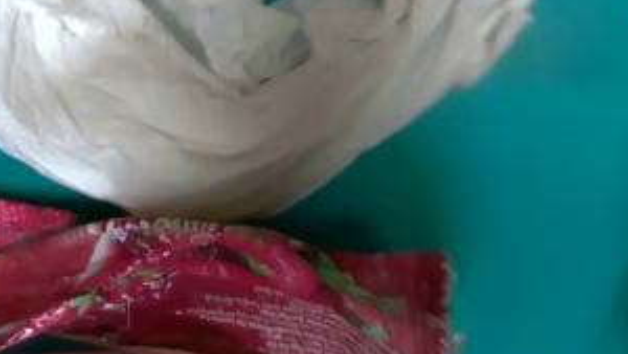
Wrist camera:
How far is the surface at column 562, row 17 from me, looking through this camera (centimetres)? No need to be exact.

about 15 centimetres

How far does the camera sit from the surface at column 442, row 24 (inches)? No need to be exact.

about 5 inches

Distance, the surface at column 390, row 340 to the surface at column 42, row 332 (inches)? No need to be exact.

about 3 inches

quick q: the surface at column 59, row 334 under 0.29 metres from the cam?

yes

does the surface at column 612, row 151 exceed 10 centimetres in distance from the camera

yes

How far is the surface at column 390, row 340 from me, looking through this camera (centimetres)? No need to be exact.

about 12 centimetres

